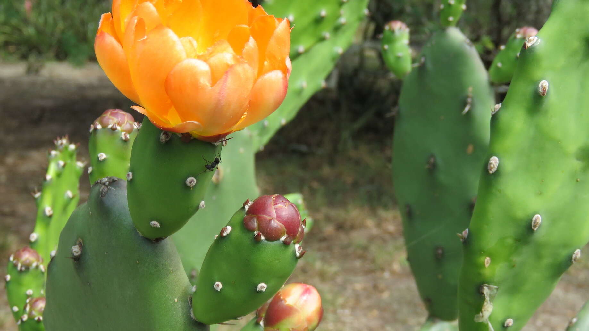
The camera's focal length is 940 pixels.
Compute the norm of the vector from the flat cactus segment located at (550, 157) to the flower petal located at (155, 67). A rough figure will do.
Answer:
8 inches
How far would I have to move to get from the orange cactus flower located at (194, 56) to the pink-tipped bud located at (293, 314) in a straight line? A rough figure will do.
Answer:
5 inches
Which sits further from the lens, the flower petal located at (155, 67) or the flat cactus segment located at (550, 157)?
Answer:
The flat cactus segment
